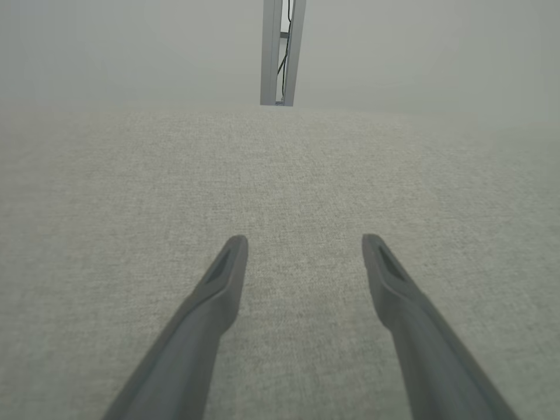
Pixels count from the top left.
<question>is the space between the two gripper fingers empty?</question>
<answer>yes, there's nothing between the fingers.</answer>
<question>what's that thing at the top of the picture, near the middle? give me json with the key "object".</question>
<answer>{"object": "grey metal post"}</answer>
<question>I'm trying to tell which is farther from the camera, the surface at (366,72) or the surface at (291,257).</question>
<answer>the surface at (366,72)</answer>
<question>Compute the depth of the surface at (168,233) in camera coordinates.</question>
<answer>139 mm</answer>
<question>What's the distance from my viewpoint to the grey metal post at (270,55)?</question>
<answer>499 mm</answer>
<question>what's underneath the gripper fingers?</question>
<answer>a plain, light grey-beige textured surface is under the gripper fingers.</answer>
<question>How far does the camera sit from the surface at (535,166)?</question>
<answer>231 mm</answer>
